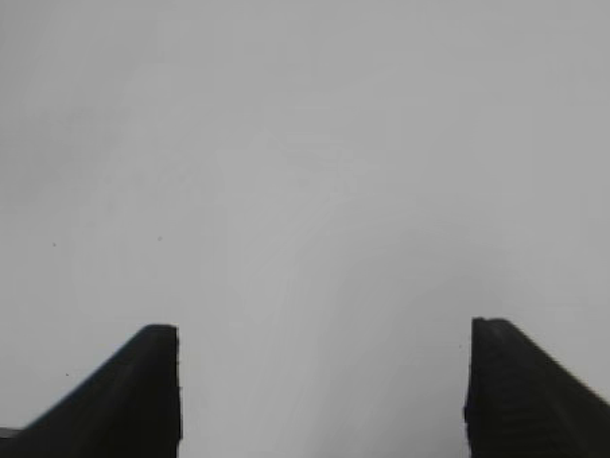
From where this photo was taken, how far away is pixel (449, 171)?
0.453 m
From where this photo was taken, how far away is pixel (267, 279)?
0.409 m
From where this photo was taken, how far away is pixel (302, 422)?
0.355 m
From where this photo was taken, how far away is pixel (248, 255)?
0.420 m
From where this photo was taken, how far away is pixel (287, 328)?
0.388 m
